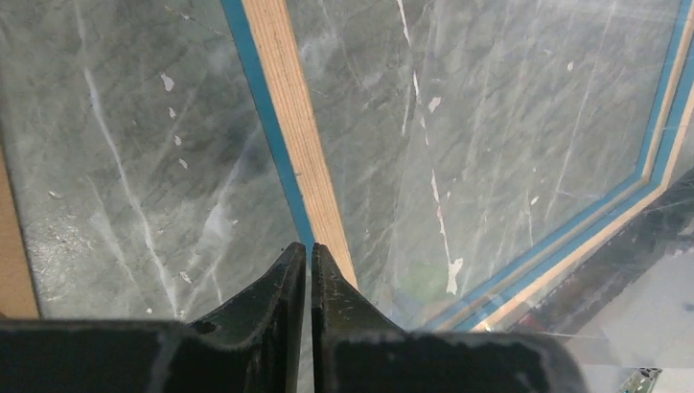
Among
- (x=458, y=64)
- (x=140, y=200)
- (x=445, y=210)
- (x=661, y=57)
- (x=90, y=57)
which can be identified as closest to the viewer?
(x=90, y=57)

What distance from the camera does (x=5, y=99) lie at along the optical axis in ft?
0.378

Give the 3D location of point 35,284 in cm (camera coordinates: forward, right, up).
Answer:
(14.1, -11.2, -3.1)

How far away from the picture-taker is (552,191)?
31.7cm

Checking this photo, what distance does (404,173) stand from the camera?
0.221 metres

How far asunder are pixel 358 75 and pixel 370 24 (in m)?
0.021

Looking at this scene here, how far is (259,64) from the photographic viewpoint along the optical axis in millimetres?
136

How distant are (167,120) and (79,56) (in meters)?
0.033

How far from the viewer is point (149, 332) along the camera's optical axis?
0.033 metres

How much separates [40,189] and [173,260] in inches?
2.19

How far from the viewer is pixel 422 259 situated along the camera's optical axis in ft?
0.861

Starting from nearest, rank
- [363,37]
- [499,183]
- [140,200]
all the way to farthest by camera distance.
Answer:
[140,200]
[363,37]
[499,183]

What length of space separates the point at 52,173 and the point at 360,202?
13.3 cm

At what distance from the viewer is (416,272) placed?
26.5cm

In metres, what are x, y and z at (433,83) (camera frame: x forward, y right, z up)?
(0.206, 0.042, 0.055)

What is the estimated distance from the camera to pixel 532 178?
0.964 ft

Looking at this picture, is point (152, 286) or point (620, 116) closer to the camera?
point (152, 286)

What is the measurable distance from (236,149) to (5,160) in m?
0.075

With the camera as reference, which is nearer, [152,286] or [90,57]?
[90,57]

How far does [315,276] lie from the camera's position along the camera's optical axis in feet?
0.354

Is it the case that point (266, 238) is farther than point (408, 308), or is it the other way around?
point (408, 308)

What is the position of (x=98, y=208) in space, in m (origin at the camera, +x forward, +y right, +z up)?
(0.142, -0.089, -0.004)

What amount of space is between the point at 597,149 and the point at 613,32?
0.091 metres
